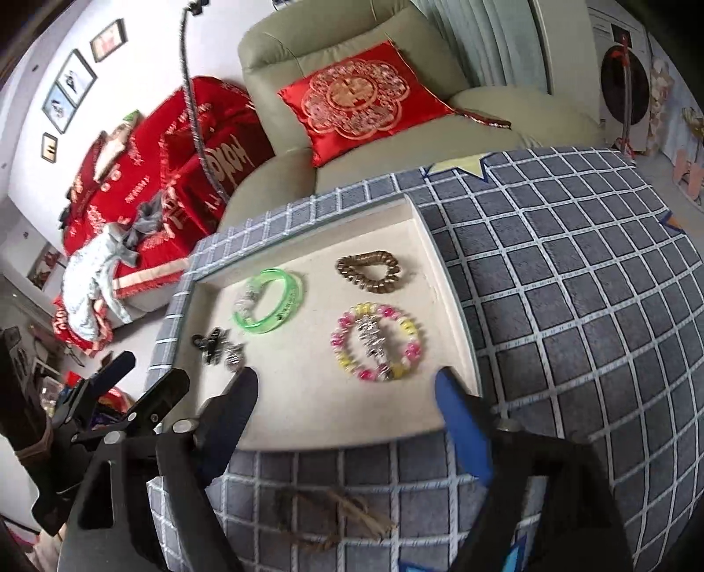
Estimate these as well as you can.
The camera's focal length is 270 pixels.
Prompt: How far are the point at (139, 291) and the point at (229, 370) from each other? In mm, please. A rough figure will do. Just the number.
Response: 1216

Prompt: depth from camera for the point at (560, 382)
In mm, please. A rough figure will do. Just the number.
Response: 138

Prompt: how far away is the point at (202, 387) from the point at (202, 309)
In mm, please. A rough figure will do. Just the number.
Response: 111

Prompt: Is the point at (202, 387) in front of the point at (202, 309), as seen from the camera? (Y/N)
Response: Y

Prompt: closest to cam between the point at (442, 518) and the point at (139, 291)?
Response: point at (442, 518)

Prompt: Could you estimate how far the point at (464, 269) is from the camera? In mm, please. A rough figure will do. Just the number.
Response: 219

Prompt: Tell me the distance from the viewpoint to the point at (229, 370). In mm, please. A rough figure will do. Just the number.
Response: 257

